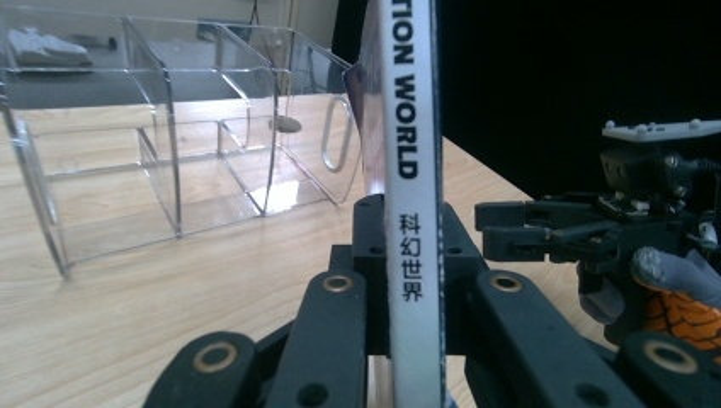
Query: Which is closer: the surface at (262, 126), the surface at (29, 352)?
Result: I'd say the surface at (29, 352).
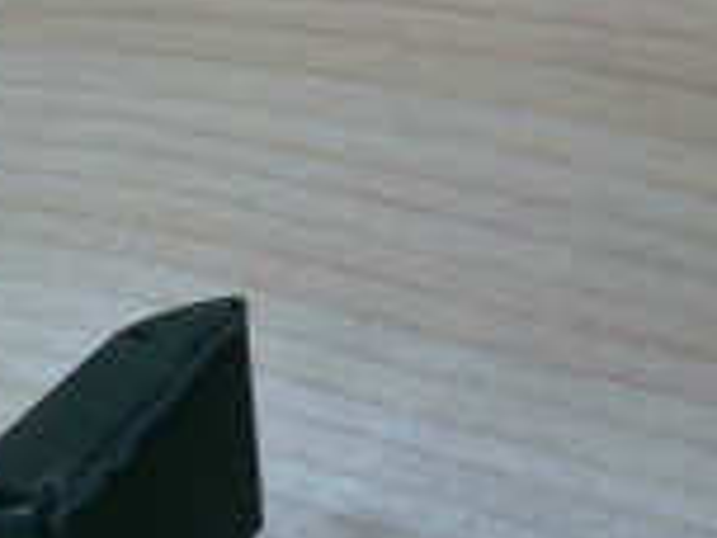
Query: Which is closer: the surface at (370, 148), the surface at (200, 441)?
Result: I'd say the surface at (200, 441).
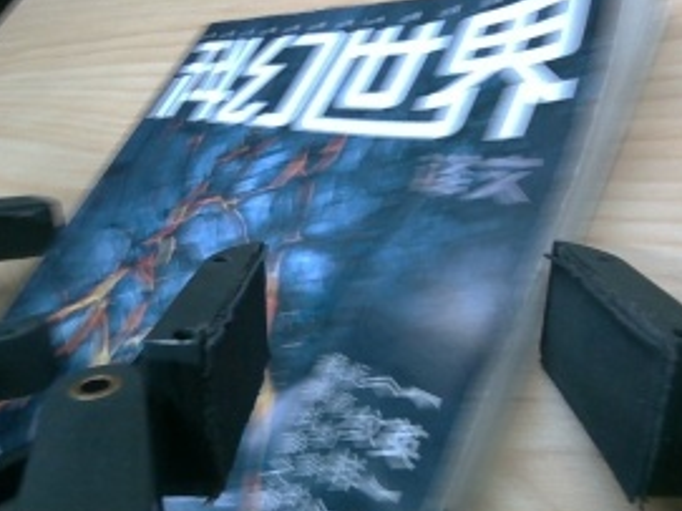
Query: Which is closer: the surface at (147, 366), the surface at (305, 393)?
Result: I'd say the surface at (147, 366).
